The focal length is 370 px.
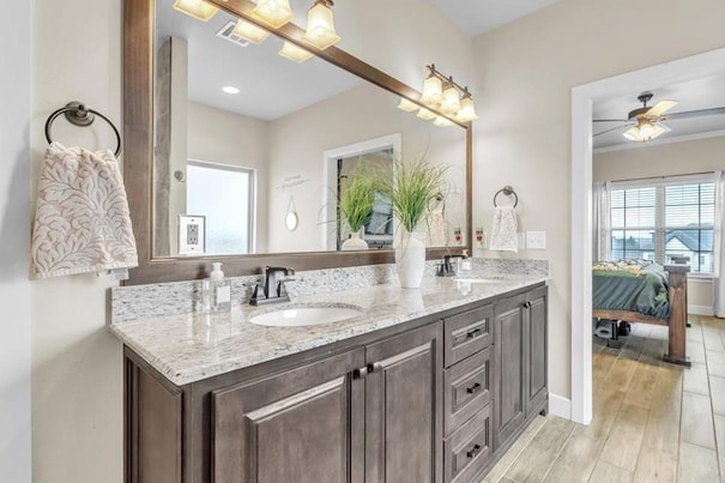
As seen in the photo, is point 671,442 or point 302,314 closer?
point 302,314

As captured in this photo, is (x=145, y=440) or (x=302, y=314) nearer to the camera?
(x=145, y=440)

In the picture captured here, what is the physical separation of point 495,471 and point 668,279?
2.96m

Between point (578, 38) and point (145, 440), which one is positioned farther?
point (578, 38)

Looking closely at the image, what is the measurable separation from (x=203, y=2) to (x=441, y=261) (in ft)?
6.33

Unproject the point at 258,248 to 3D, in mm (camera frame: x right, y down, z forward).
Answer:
(-438, 30, 1524)

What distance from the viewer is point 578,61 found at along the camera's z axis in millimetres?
2394

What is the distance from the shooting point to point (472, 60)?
2891mm

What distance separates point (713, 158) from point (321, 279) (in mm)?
6512

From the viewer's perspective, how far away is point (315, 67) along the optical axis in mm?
1790

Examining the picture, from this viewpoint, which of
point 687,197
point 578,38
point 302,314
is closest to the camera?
point 302,314

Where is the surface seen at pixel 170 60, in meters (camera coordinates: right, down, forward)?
(-0.67, -0.63, 1.27)

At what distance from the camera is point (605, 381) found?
2.95m

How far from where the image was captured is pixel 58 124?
1.02 meters

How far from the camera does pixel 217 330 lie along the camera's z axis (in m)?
1.04

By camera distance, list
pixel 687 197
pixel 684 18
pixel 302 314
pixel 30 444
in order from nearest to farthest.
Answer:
pixel 30 444, pixel 302 314, pixel 684 18, pixel 687 197

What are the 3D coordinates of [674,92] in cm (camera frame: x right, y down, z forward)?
(327, -156, 393)

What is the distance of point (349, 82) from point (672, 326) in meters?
3.65

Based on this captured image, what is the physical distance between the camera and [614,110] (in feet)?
15.0

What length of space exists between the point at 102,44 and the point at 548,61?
8.41ft

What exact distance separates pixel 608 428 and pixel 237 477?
2.34 metres

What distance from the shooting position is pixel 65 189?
3.07 feet

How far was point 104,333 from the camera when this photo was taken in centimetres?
108
